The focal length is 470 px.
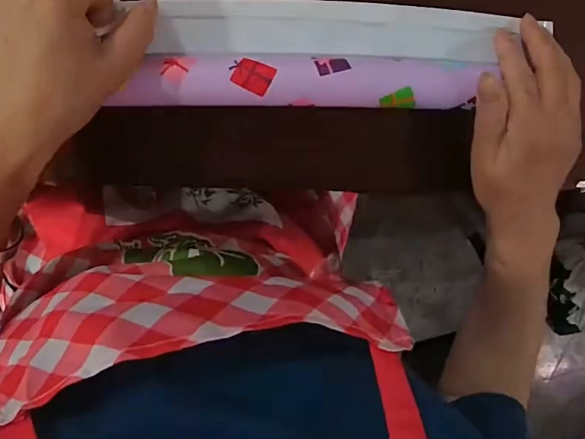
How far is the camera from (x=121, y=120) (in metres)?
0.368

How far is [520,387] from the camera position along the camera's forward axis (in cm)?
35.3

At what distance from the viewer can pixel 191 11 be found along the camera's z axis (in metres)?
0.257

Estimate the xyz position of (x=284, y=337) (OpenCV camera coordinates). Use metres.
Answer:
(-0.002, 0.050, 0.194)

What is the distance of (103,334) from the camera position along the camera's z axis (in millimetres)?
178

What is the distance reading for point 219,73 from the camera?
0.255 metres

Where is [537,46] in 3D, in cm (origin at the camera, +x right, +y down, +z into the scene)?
(17.3, -10.8, 27.4)

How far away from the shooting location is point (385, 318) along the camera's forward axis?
0.829ft

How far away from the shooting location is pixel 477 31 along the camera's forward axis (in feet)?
0.954

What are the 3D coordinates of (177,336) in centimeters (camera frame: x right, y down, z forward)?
(-4.4, 4.8, 18.0)

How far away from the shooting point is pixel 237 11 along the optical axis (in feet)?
0.865

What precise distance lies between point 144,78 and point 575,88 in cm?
28.9

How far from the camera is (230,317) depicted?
0.644 feet

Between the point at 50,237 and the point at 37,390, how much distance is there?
0.220 meters
